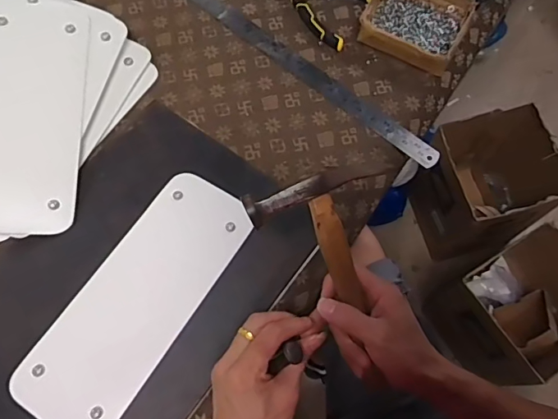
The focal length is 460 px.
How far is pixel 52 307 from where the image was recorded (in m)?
0.536

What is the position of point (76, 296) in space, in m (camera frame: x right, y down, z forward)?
(-0.227, 0.098, 0.540)

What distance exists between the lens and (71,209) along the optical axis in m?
0.569

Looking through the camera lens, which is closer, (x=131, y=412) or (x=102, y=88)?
(x=131, y=412)

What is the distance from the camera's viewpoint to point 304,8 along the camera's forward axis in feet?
2.189

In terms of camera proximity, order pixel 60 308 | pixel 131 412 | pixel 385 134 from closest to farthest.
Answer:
1. pixel 131 412
2. pixel 60 308
3. pixel 385 134

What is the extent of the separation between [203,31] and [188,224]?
0.296 meters

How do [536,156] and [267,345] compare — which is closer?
[267,345]

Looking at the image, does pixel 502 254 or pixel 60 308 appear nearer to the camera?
pixel 60 308

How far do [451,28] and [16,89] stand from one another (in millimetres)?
577

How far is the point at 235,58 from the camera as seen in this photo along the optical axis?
657 millimetres

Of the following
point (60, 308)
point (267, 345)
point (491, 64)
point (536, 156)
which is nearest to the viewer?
point (267, 345)

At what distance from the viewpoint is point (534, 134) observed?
1079 millimetres

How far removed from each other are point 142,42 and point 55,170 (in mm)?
223

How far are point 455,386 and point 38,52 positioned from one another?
0.613 metres

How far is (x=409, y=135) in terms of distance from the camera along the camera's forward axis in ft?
1.961

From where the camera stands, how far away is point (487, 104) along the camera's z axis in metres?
1.439

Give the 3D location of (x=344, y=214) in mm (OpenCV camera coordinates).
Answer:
(81, 6, 569)

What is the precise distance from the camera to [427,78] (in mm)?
632

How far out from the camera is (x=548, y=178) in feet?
3.541

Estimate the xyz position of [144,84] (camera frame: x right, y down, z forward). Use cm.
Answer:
(-18.0, -16.9, 64.2)

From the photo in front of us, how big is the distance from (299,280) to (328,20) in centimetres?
38.4

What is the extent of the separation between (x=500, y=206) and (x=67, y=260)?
109.0 centimetres
